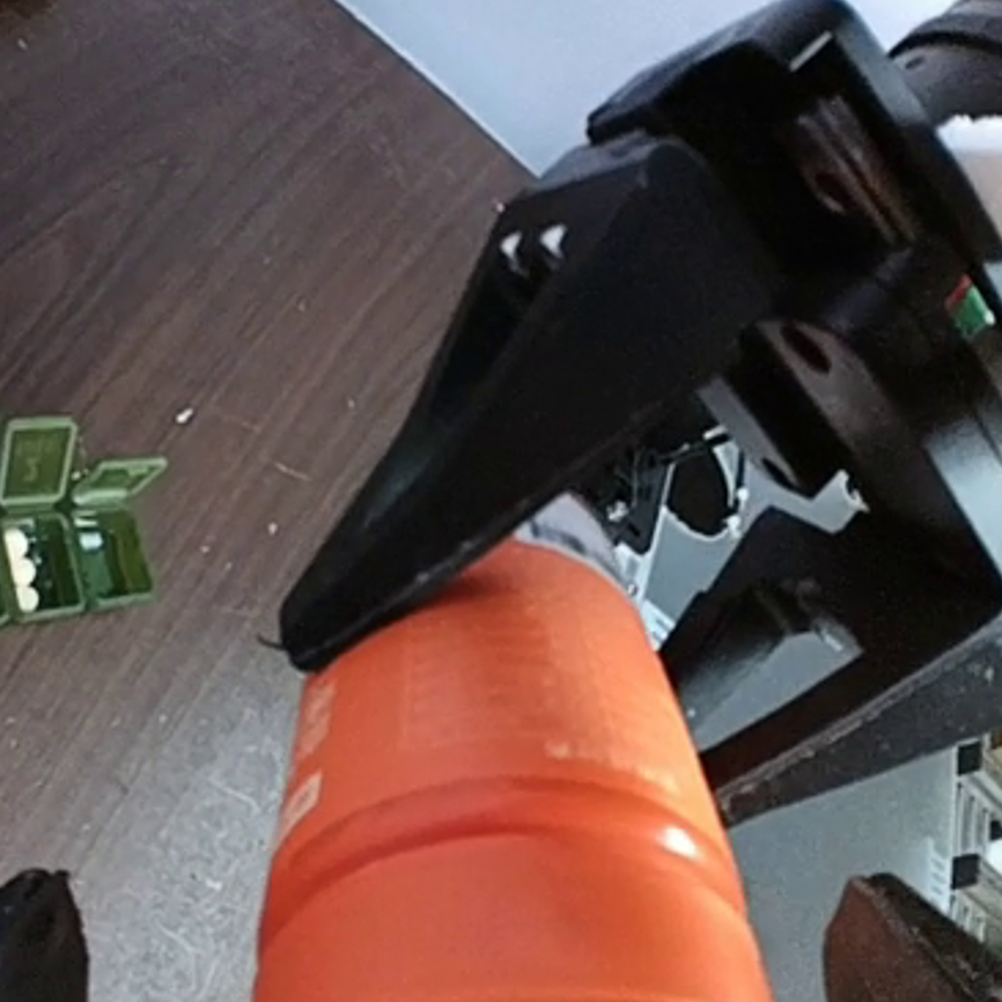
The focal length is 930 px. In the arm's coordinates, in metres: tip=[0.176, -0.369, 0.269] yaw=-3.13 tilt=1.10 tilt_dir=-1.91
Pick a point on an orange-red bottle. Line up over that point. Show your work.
Orange-red bottle: at (509, 912)
Where the gripper would land: (459, 941)
Error right in the picture ≈ -0.014 m (measured in the arm's xy plane; from this camera angle, the point appears right of the landing spot)
Error up in the picture ≈ 0.000 m
Picture right, in the arm's axes = (cos(yaw), sin(yaw)) = (cos(-3.13), sin(-3.13)) = (-1.000, -0.012)
Picture up, in the arm's axes = (-sin(yaw), cos(yaw)) = (0.012, -1.000)
Move = error right × picture right + error up × picture up = -0.014 × (-1.000, -0.012) + 0.000 × (0.012, -1.000) = (0.014, 0.000) m
New position = tip + move = (0.176, -0.369) + (0.014, 0.000) = (0.190, -0.369) m
Distance to move = √(0.014² + 0.000²) = 0.014 m
Lined up to begin with (within 0.02 m)? 0.014 < 0.02, so yes
